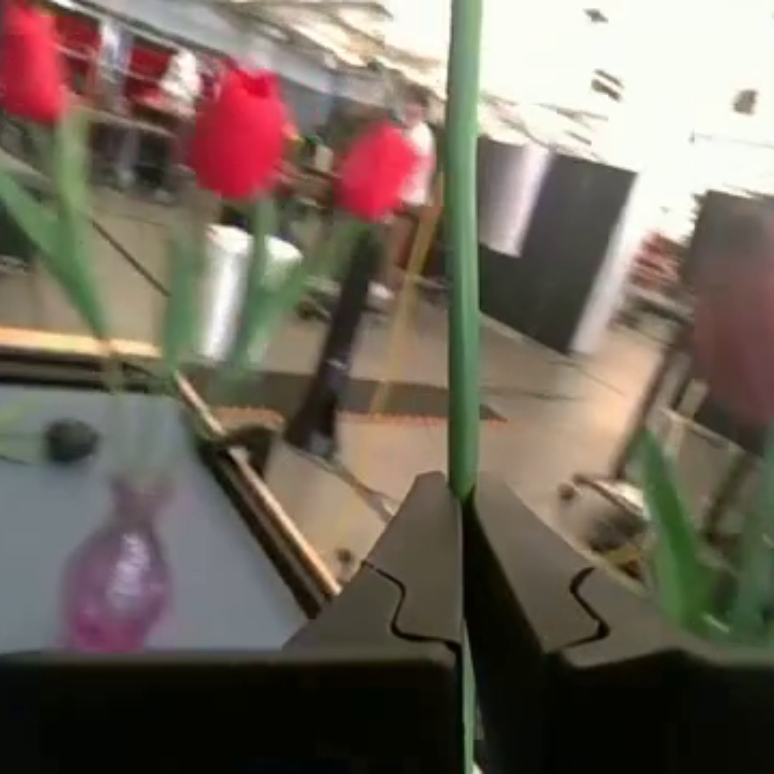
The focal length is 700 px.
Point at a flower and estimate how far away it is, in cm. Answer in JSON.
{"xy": [239, 125], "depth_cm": 26.2}
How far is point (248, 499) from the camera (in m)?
0.607
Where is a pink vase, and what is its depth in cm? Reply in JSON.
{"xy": [115, 592], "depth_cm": 38.9}
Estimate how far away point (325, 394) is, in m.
2.821
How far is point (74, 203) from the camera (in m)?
0.335
